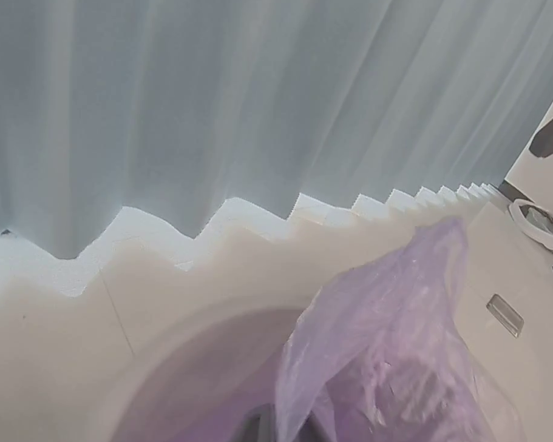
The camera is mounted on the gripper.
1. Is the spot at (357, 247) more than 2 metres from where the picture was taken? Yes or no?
no
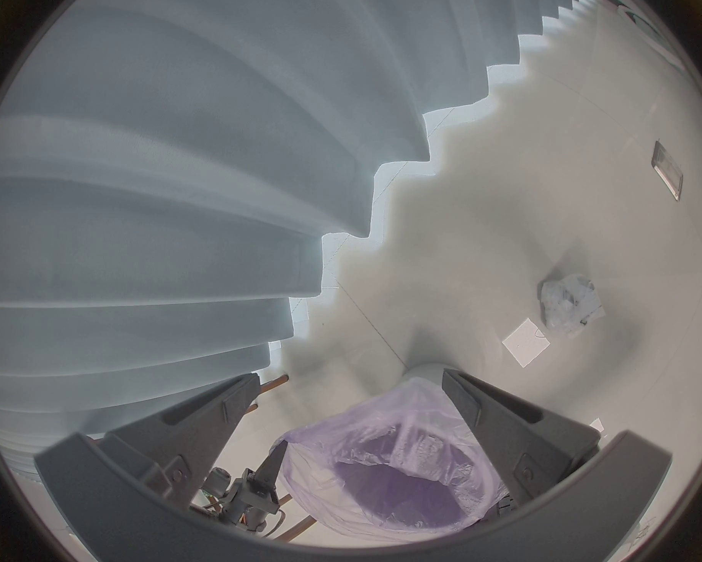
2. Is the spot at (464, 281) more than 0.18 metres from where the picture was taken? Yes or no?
yes
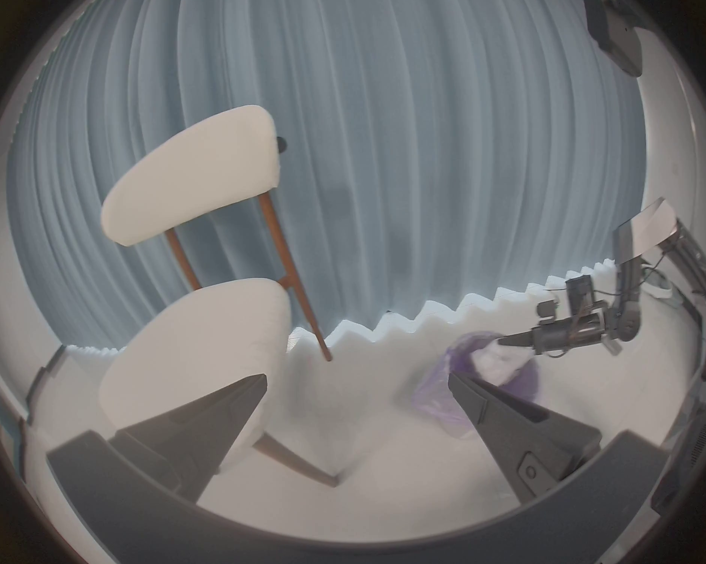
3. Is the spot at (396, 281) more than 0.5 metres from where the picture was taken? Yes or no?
yes
